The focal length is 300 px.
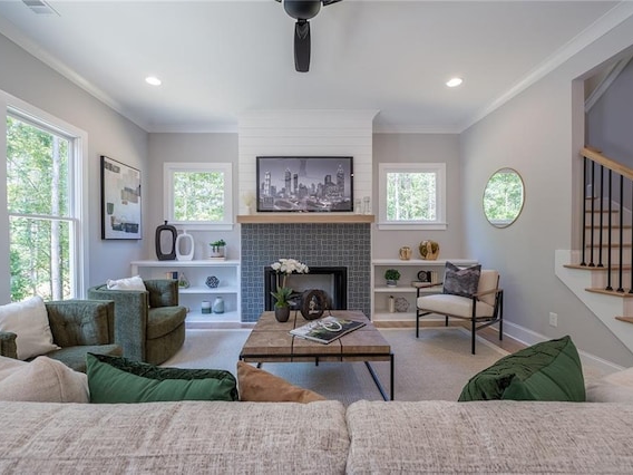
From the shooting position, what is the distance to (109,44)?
2.51 meters

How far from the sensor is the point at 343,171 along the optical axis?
407 centimetres

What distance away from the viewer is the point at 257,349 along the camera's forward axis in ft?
6.53

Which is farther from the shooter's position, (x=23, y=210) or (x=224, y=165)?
(x=224, y=165)

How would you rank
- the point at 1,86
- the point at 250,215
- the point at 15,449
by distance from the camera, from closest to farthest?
the point at 15,449 < the point at 1,86 < the point at 250,215

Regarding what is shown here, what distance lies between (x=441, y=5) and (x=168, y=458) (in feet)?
9.38

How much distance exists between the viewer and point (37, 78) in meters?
2.56

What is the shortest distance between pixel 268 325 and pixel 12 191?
237 centimetres

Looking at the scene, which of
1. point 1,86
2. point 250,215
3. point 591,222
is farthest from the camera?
point 250,215

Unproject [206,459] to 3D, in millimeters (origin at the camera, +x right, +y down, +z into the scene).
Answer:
(-205, 415, 554)

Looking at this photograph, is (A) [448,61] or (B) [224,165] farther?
(B) [224,165]

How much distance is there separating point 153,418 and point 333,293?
143 inches

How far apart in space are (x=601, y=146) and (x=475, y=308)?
2342mm

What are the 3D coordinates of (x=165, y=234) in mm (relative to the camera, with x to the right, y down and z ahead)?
(-2220, -42, 4340)

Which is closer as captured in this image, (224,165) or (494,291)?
(494,291)

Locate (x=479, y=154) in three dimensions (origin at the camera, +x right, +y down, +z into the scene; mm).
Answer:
(2228, -1137, 4163)

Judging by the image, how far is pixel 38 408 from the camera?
0.65m

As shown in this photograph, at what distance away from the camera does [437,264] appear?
425 cm

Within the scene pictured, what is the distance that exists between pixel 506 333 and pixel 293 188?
316cm

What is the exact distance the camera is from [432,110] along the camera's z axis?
4.05 m

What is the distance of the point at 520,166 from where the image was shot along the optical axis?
340cm

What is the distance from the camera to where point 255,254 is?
4014 millimetres

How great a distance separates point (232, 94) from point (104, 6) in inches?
58.0
